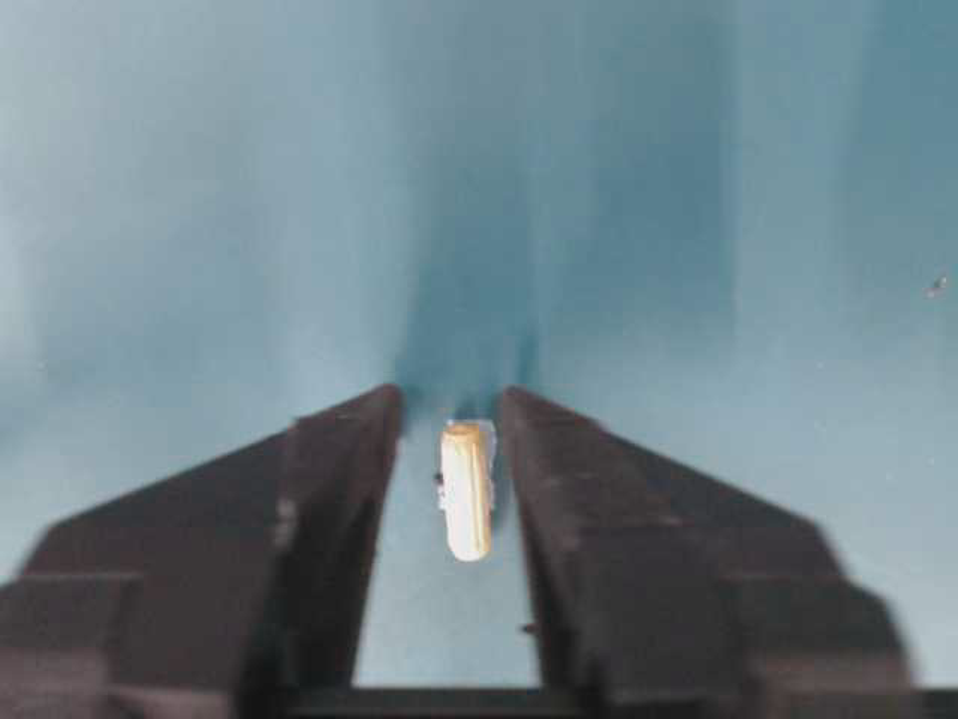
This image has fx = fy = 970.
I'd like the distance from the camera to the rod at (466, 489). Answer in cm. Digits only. 14.2
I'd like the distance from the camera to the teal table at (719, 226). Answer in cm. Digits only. 14.2
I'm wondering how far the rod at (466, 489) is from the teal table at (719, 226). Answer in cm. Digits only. 5.3
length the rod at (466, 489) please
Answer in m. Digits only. 0.022
